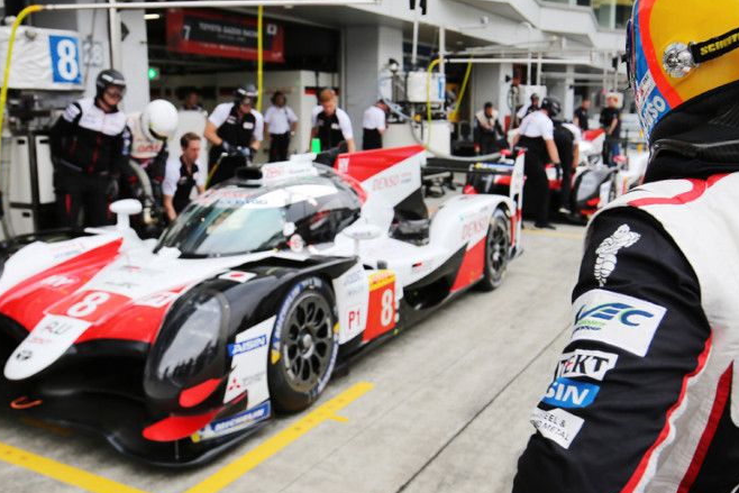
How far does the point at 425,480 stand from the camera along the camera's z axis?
3.26 metres

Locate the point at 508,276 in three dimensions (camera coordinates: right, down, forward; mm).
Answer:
(1363, 299, 7272)

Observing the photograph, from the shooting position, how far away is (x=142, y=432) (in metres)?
3.37

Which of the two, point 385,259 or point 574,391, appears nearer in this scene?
point 574,391

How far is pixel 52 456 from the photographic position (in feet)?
11.4

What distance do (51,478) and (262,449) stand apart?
0.91 metres

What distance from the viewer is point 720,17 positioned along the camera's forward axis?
1100 millimetres

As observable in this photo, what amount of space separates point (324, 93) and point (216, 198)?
251 inches

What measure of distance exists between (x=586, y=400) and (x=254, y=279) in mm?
2944

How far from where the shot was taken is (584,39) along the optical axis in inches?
1182

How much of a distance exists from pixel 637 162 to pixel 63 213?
9093 millimetres

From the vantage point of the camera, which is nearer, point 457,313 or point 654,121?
point 654,121

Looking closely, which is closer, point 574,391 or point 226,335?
point 574,391

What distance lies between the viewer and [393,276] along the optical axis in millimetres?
4867

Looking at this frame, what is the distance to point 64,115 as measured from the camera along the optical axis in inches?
258

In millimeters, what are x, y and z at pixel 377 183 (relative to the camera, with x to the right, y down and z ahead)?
(68, -480, 5723)

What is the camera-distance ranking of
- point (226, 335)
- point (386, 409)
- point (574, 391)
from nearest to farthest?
point (574, 391), point (226, 335), point (386, 409)

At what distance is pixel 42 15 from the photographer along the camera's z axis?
374 inches

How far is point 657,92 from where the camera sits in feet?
3.91

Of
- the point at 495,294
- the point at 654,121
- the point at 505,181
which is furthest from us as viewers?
the point at 505,181

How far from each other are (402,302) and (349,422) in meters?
1.46

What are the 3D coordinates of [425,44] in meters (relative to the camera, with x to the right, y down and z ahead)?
(1.54, -5.54, 20.50)

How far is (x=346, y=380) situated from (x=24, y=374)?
1.76 metres
